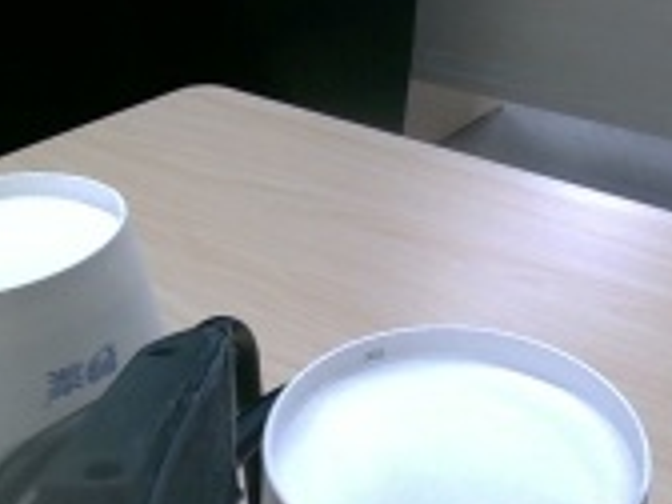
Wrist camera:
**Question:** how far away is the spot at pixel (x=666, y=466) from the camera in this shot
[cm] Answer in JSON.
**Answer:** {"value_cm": 30.7}

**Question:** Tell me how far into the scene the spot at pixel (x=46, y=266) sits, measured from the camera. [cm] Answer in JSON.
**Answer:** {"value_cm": 15.8}

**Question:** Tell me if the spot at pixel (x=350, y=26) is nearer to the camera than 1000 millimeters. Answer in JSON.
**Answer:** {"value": false}

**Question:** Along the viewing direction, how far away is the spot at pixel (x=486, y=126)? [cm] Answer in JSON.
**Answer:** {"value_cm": 182.8}

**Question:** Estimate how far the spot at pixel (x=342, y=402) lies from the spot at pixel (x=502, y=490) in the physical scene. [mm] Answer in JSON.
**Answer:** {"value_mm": 27}

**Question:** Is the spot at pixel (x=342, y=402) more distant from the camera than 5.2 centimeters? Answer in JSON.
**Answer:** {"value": true}

